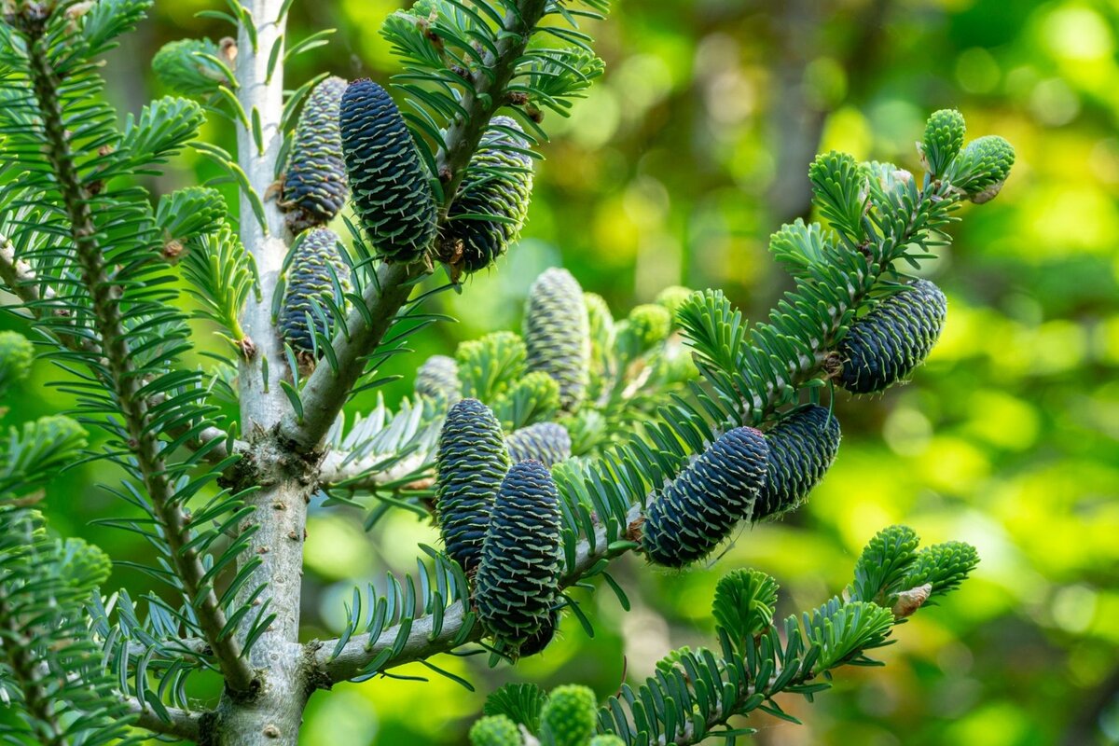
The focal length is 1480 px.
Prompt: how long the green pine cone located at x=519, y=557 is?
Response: 0.049 m

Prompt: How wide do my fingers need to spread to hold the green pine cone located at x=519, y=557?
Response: 0.021 m

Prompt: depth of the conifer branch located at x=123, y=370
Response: 0.371 m

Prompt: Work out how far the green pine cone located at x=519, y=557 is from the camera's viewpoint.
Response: 0.372 m

